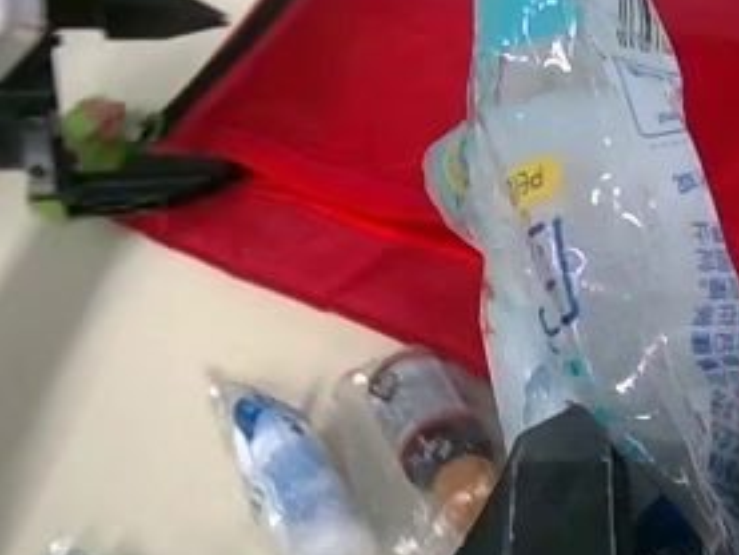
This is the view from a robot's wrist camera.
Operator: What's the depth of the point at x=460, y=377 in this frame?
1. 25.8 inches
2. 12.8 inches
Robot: 2. 12.8 inches
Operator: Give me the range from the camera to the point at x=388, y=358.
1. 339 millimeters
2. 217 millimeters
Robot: 1. 339 millimeters
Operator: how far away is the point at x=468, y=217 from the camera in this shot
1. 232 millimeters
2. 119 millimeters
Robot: 2. 119 millimeters
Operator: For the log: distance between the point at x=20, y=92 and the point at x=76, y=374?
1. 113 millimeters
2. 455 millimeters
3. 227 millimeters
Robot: 1. 113 millimeters
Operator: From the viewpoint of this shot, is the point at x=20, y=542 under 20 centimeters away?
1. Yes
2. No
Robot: 2. No
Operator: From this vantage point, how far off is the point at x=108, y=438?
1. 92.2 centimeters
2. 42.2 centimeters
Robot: 2. 42.2 centimeters
